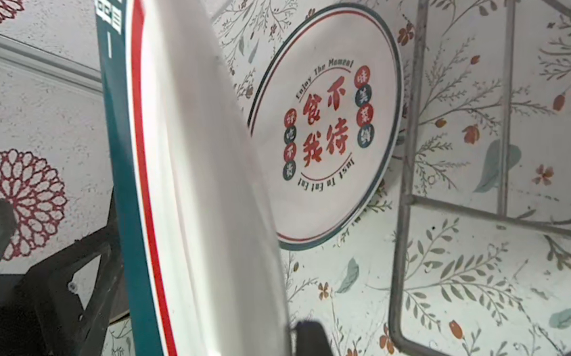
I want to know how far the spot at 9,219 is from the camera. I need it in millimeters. 188
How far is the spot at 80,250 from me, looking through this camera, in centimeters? 25.7
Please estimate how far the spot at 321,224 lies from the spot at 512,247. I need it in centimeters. 14.9
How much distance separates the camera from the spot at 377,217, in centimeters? 33.3
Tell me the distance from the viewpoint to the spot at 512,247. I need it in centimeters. 25.3
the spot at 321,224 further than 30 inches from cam Nope.
